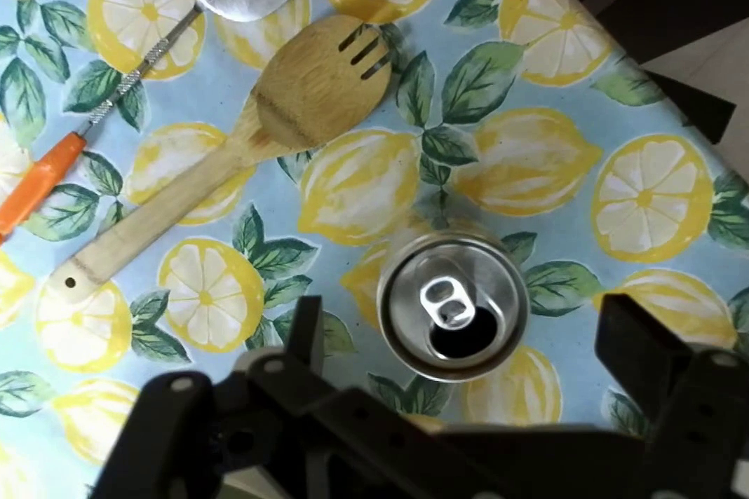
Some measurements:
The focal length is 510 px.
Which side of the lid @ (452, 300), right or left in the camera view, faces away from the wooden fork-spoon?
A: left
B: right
B
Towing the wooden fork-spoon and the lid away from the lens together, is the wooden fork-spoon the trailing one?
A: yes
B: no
B
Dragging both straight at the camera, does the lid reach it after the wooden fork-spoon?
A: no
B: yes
A
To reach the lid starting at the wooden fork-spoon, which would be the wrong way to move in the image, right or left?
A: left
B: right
A
